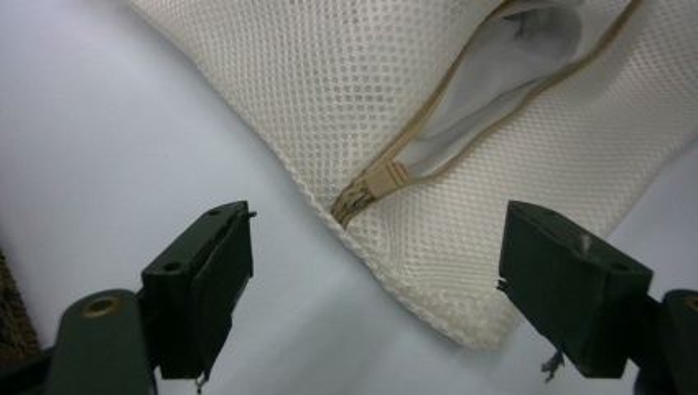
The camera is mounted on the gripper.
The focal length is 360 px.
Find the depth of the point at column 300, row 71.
Approx. 157 mm

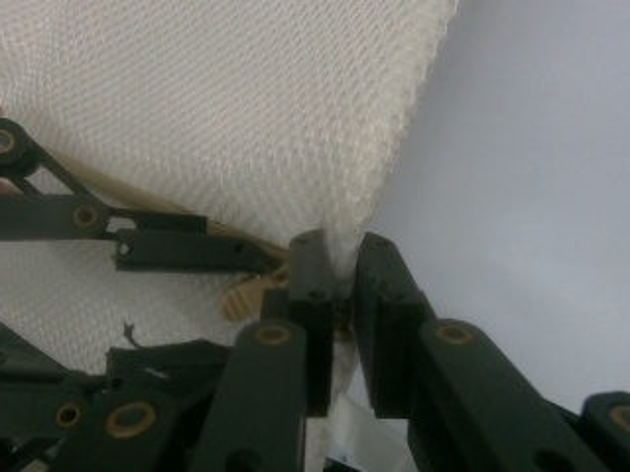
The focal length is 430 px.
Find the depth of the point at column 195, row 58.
Approx. 147 mm

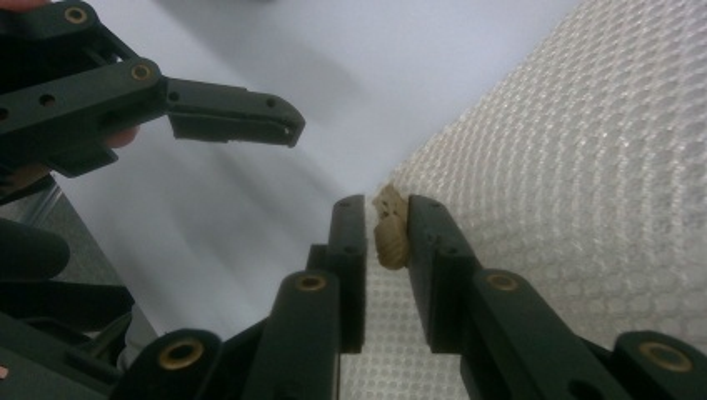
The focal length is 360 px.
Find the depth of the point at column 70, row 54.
Approx. 118 mm

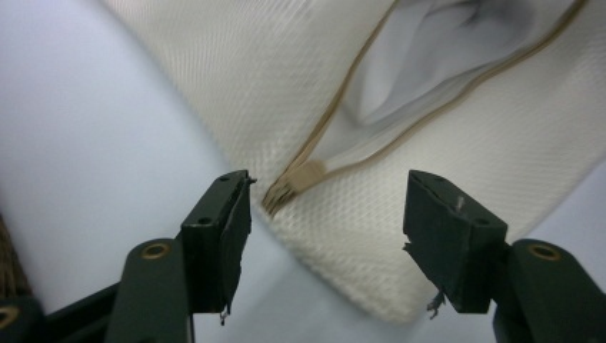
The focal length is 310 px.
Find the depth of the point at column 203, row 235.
Approx. 72 mm

